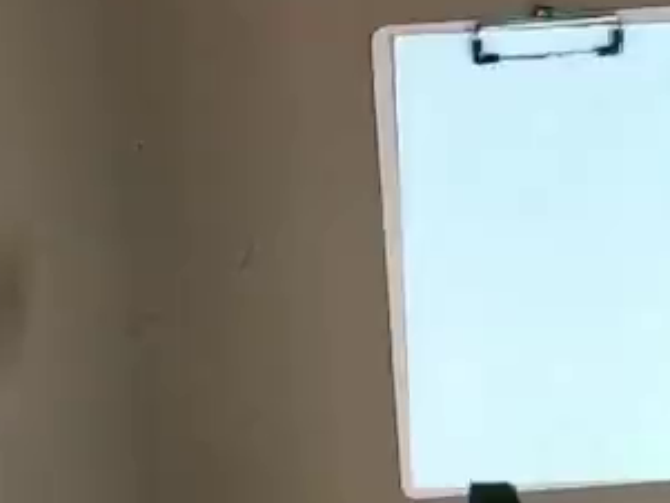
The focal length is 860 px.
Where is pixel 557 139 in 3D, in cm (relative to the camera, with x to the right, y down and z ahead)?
(14.4, -7.4, 57.0)

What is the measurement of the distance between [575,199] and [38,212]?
35.1cm

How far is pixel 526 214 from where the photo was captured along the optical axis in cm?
57.4

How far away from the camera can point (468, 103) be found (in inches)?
22.17

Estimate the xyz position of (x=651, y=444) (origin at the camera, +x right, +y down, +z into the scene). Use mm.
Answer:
(208, 126, 597)

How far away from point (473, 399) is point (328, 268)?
0.129 metres

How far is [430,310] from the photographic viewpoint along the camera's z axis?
1.893 feet

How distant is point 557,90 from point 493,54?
49mm

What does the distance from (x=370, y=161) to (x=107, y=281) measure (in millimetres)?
189

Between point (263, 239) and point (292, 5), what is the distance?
0.153 metres

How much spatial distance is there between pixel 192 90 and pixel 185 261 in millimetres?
112

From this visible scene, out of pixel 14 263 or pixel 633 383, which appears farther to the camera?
pixel 633 383

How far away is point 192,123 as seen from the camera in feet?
1.816

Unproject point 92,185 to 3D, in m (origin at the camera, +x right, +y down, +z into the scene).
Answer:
(-0.159, -0.043, 0.553)

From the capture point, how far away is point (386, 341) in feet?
1.896

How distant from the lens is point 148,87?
0.549 m

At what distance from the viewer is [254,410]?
1.892 ft

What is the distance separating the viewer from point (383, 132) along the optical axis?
0.561 metres

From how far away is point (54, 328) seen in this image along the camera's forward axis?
561 millimetres
